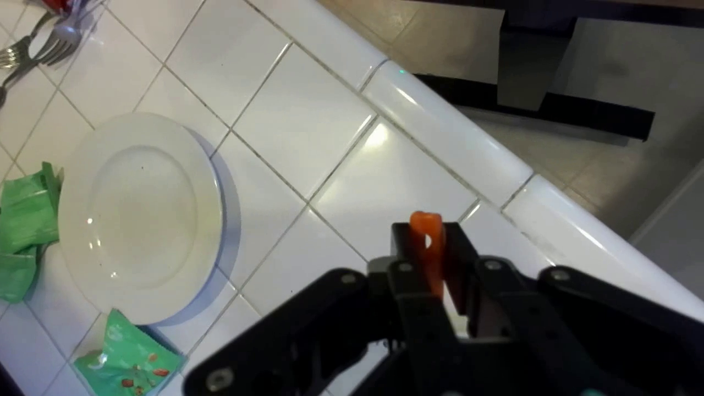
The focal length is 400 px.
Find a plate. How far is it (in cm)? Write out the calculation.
Pixel: (140, 201)
Edge pixels: (140, 113), (140, 324)
Apparent span = 324 - 113 = 211 px
True span ≈ 21.0 cm
Depth = focal length · true span / apparent span = 400 · 21.0 / 211 = 39.8 cm
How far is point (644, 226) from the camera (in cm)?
101.5
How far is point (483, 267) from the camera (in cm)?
12.7
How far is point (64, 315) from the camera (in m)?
0.460
